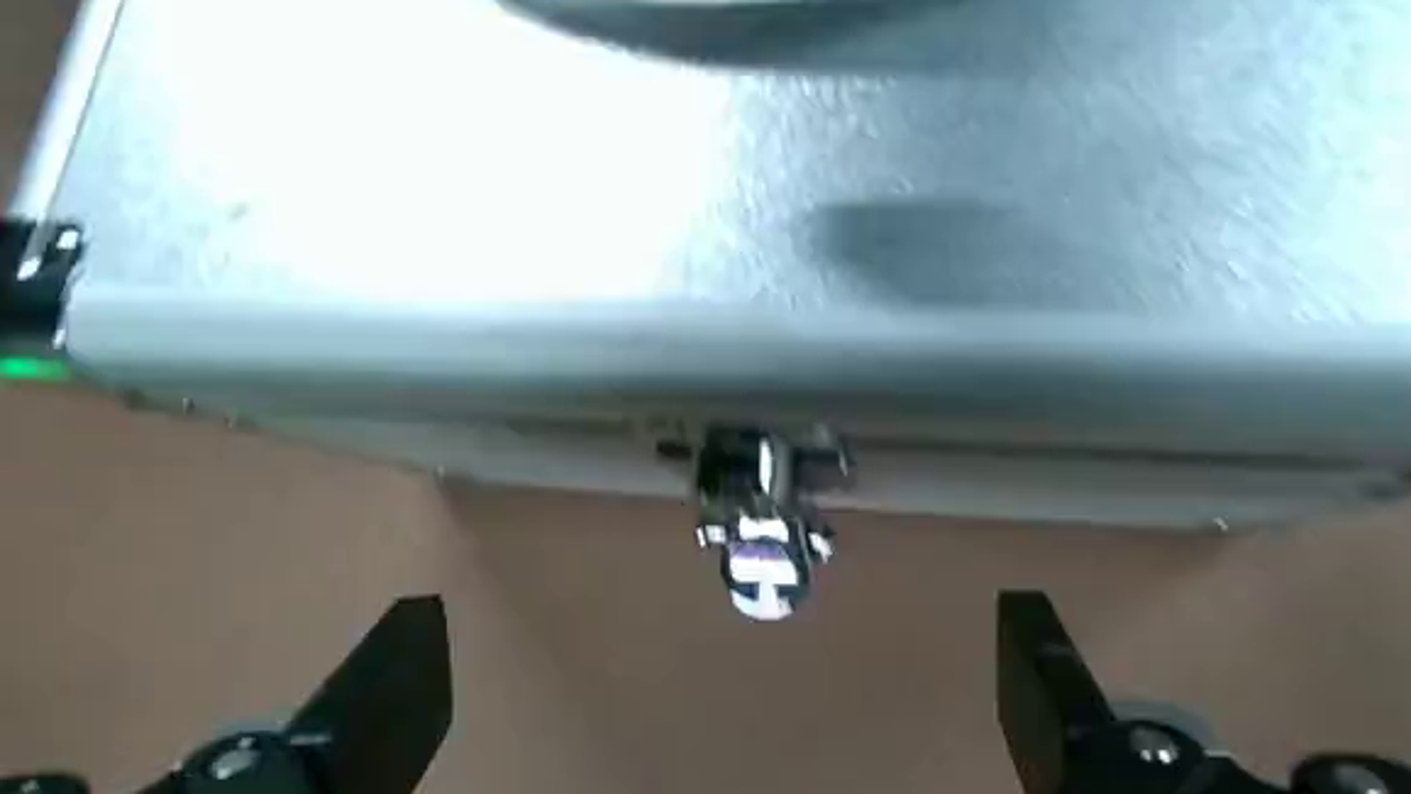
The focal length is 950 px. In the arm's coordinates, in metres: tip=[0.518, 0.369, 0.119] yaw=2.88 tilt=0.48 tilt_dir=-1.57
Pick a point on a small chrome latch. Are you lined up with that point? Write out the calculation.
Small chrome latch: at (760, 480)
Spot straight below the gripper: (752, 607)
Offset right in the image ≈ 0.006 m
Offset up in the image ≈ 0.019 m
Image right, in the arm's axes = (cos(yaw), sin(yaw)) = (cos(2.88), sin(2.88)) = (-0.966, 0.259)
Image up, in the arm's axes = (-sin(yaw), cos(yaw)) = (-0.259, -0.966)
Move = offset right × image right + offset up × image up = 0.006 × (-0.966, 0.259) + 0.019 × (-0.259, -0.966) = (-0.011, -0.017) m
New position = tip + move = (0.518, 0.369) + (-0.011, -0.017) = (0.507, 0.352) m
Length of the move = √((-0.011)² + (-0.017)²) = 0.02025 m
Lined up (within 0.02 m)? 0.02025 ≥ 0.02, so no
